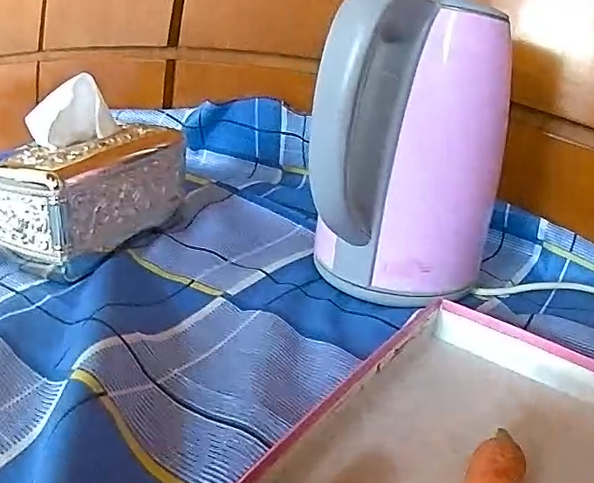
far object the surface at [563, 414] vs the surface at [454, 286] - the surface at [454, 286]
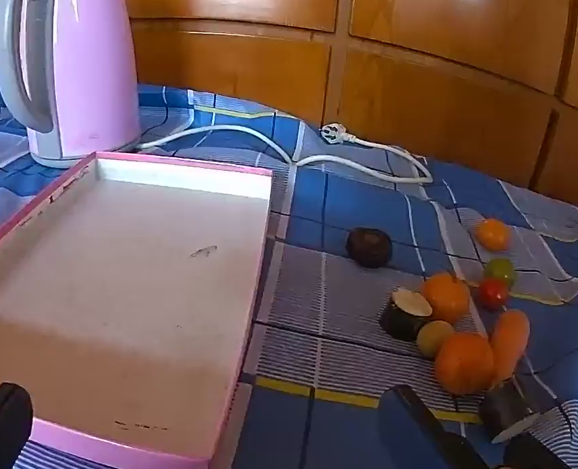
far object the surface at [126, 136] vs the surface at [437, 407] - the surface at [126, 136]
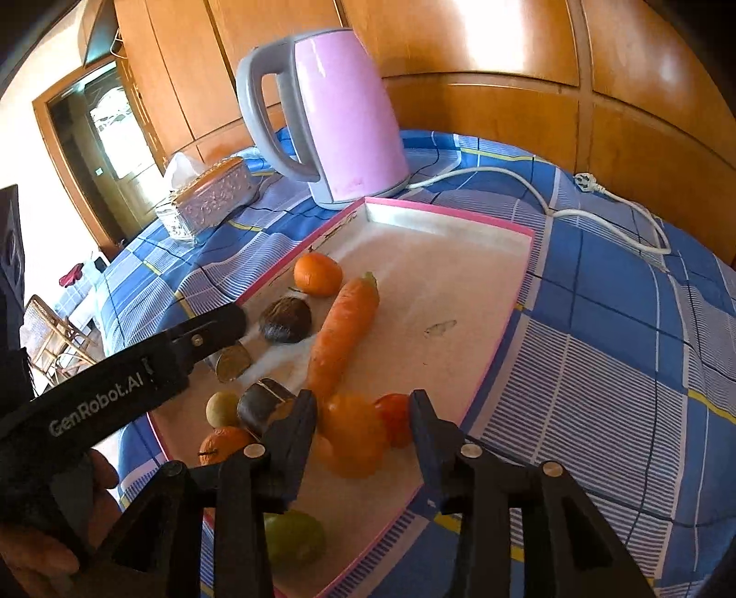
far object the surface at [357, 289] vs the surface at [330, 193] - the surface at [330, 193]
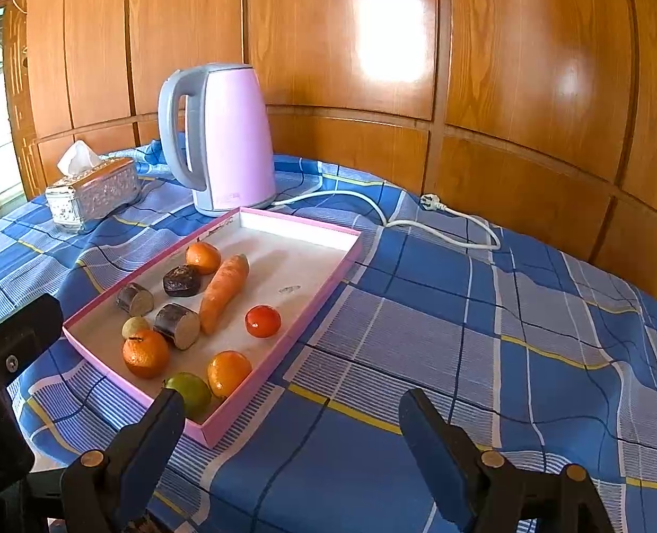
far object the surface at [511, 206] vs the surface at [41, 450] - the surface at [511, 206]
